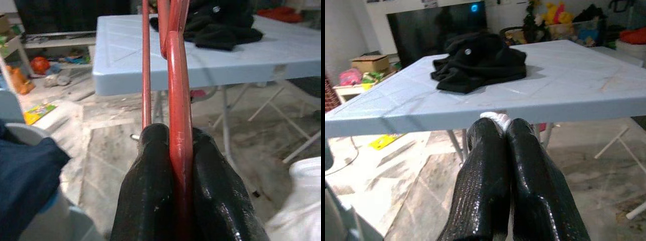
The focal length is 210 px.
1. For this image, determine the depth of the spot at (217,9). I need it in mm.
540 millimetres
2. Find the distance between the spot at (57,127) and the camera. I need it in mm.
1330 millimetres
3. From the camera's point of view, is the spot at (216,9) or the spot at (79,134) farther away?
the spot at (79,134)
